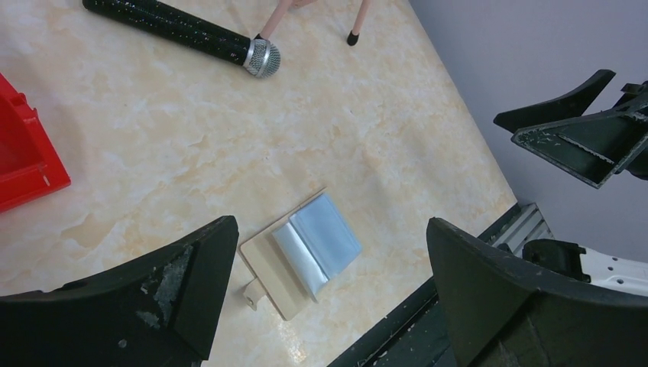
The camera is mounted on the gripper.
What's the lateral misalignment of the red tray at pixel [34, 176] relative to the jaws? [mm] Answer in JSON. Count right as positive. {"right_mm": -242}
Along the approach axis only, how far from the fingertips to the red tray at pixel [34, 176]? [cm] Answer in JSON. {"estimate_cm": 9.6}
